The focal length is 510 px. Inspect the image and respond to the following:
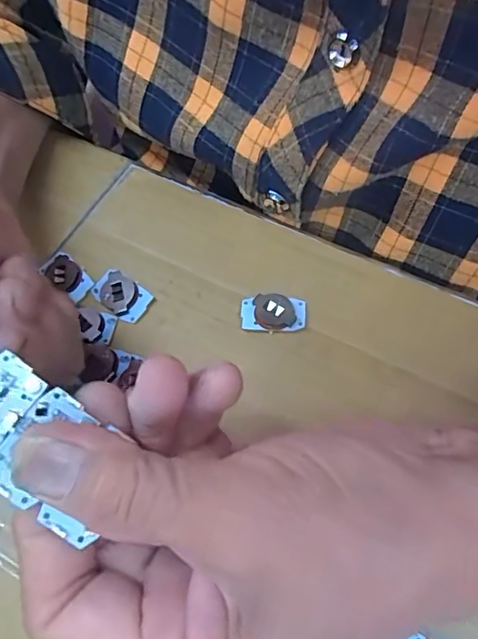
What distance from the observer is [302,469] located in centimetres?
11.8

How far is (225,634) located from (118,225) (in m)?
0.202

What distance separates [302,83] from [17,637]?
240mm

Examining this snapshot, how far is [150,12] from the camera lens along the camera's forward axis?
0.242m

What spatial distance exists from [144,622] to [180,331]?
0.133 meters

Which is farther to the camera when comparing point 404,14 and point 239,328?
point 239,328

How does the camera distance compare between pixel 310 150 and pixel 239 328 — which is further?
pixel 239 328

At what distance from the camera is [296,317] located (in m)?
0.234

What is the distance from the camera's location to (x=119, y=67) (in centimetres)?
26.2

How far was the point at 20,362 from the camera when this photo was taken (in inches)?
5.90

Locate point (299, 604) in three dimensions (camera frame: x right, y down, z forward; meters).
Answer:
(0.013, 0.062, 0.111)

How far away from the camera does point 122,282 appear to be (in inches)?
9.83

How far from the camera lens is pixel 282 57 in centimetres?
22.1

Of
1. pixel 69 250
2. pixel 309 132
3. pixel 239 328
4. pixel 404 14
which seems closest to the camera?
pixel 404 14

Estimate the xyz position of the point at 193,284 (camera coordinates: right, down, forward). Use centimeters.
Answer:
(-2.1, -1.7, 25.1)

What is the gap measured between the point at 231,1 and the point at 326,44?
4.4cm

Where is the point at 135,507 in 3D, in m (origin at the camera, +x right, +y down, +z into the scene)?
(-0.024, 0.044, 0.123)

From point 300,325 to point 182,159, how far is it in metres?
0.143

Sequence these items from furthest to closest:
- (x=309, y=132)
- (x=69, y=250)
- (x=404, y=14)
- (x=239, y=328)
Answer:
(x=69, y=250), (x=239, y=328), (x=309, y=132), (x=404, y=14)

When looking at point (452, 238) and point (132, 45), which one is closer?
point (452, 238)

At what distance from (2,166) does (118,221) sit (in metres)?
0.058

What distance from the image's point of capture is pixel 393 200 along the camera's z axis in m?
0.235

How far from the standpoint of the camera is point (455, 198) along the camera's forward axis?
0.218 metres
